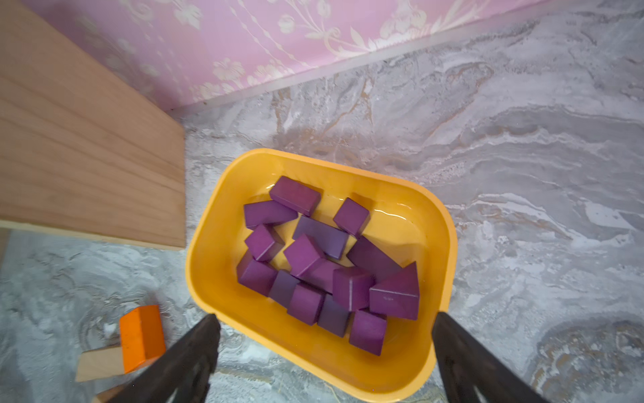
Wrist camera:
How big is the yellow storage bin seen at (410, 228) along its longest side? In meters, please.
0.246 m
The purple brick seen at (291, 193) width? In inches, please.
1.2 in
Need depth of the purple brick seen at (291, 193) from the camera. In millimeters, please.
280 mm
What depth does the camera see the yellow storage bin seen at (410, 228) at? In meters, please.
0.249 m
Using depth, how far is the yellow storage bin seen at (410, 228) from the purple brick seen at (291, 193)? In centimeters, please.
14.2 cm
